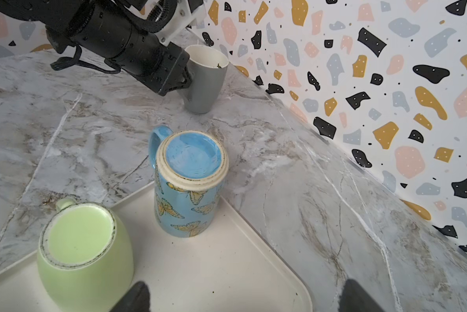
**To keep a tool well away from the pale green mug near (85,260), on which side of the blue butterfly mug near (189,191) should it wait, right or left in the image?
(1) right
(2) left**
(1) right

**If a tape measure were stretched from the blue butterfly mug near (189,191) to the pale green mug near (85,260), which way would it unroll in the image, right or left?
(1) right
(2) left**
(2) left

